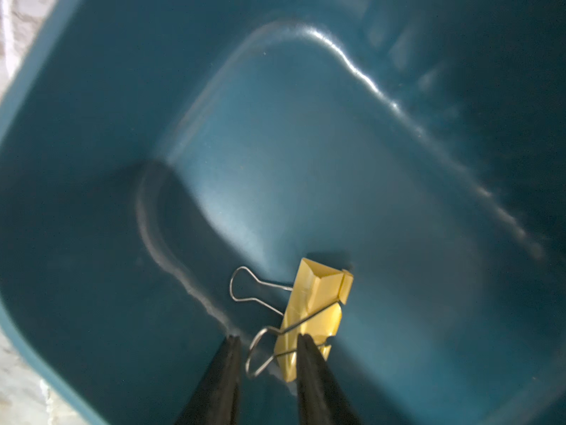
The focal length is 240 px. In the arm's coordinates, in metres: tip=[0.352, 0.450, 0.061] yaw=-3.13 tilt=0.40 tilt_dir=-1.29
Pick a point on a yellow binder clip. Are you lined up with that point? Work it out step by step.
Yellow binder clip: at (322, 285)
Where the gripper would land: (277, 307)
Offset right in the picture ≈ 0.021 m
Offset up in the picture ≈ 0.017 m
Picture right, in the arm's axes = (cos(yaw), sin(yaw)) = (cos(-3.13), sin(-3.13)) = (-1.000, -0.012)
Picture up, in the arm's axes = (-sin(yaw), cos(yaw)) = (0.012, -1.000)
Move = offset right × picture right + offset up × picture up = 0.021 × (-1.000, -0.012) + 0.017 × (0.012, -1.000) = (-0.021, -0.017) m
Target = tip + move = (0.352, 0.450) + (-0.021, -0.017) = (0.331, 0.433) m
Distance to move = √((-0.021)² + (-0.017)²) = 0.027 m
Lined up (within 0.02 m)? 0.027 ≥ 0.02, so no
